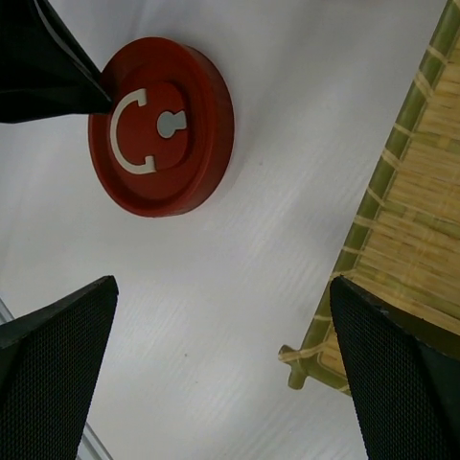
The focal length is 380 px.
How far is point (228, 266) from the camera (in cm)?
24.7
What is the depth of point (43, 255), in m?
0.365
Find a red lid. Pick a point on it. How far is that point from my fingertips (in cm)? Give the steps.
Where the fingertips would meet: pixel (220, 284), depth ~ 14.9 cm
Red lid: pixel (160, 149), depth ~ 24.3 cm
Ahead = object depth - fingertip depth = 24.3 - 14.9 = 9.4 cm
Right of the fingertips ~ -4.1 cm
Down from the fingertips ~ -7.5 cm
Total distance = sqrt(ahead**2 + right**2 + down**2) = sqrt(9.4**2 + (-4.1)**2 + (-7.5)**2) = 12.7 cm
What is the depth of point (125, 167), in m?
0.263
